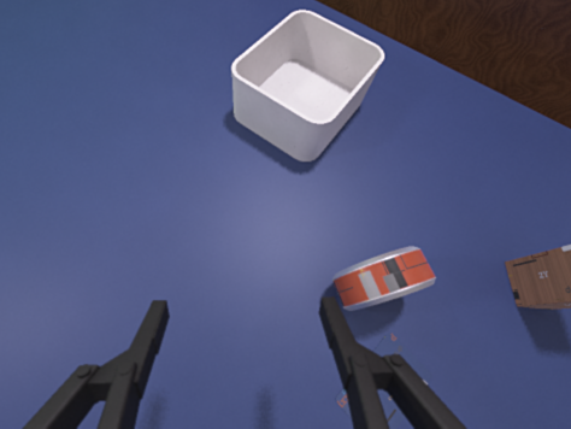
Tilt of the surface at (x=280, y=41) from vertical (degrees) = 0
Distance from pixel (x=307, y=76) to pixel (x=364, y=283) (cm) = 33
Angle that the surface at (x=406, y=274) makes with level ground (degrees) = 0
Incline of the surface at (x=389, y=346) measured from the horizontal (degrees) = 0
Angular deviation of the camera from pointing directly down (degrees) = 24
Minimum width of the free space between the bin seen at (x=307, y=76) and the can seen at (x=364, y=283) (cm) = 15
